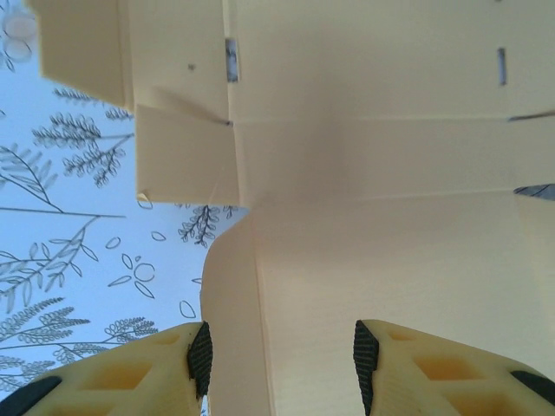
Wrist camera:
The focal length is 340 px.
The depth at the spot at [401, 279] is 16 cm.
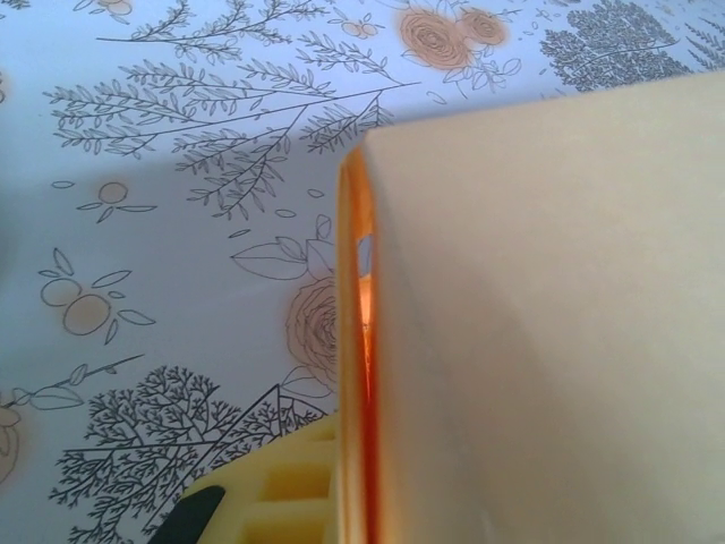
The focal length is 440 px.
The depth at the spot at [18, 425] is 11 cm.
